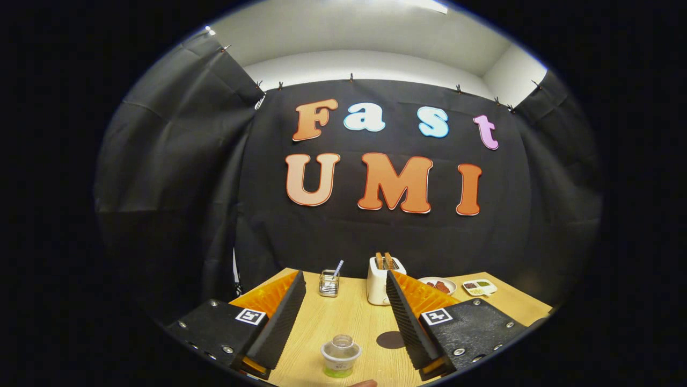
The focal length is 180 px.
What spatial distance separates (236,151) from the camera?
85.7 cm

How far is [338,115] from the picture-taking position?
0.898m

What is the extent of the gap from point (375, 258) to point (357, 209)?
0.893ft

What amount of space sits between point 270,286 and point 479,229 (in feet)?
3.216

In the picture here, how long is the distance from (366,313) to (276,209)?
2.356 feet

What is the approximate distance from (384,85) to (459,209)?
97.4cm

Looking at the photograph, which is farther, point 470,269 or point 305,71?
point 305,71

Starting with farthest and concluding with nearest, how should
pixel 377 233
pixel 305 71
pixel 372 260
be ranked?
pixel 305 71 > pixel 377 233 > pixel 372 260

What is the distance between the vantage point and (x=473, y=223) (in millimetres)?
737

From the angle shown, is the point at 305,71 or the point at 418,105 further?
the point at 305,71

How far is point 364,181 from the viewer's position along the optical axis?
81.6cm

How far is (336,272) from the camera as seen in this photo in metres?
0.626

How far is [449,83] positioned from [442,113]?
500 millimetres

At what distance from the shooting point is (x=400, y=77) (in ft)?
3.081

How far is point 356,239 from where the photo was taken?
2.626ft

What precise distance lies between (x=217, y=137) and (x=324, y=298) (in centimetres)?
99.6

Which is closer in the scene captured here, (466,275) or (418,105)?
(466,275)

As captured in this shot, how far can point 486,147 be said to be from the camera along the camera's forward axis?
76.9 centimetres

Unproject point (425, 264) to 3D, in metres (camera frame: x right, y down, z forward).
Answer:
(0.375, 0.358, 0.746)

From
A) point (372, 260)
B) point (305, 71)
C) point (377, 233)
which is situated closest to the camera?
point (372, 260)

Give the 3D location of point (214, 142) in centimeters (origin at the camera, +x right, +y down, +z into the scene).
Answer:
(-68.6, -33.8, 66.1)

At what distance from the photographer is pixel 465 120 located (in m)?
0.803

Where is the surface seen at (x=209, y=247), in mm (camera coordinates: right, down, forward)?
(-740, 288, 691)
